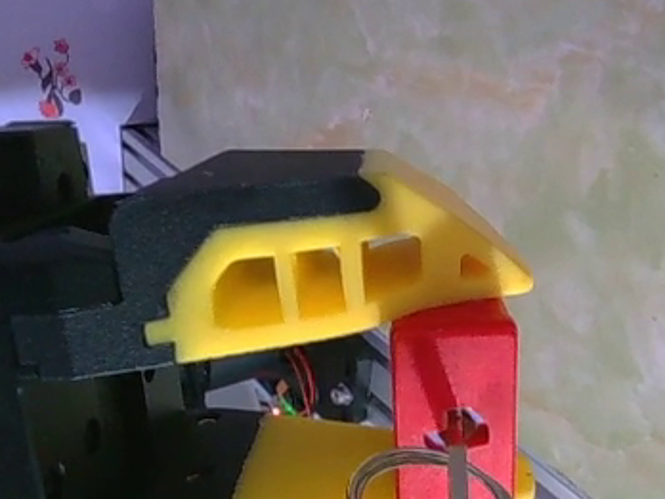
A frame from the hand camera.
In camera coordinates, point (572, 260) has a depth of 28.3 cm.
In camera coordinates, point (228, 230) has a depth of 11.1 cm.
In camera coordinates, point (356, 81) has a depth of 39.0 cm.
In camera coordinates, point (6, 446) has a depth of 11.3 cm.
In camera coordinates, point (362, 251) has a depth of 11.8 cm.
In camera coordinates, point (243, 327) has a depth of 11.5 cm.
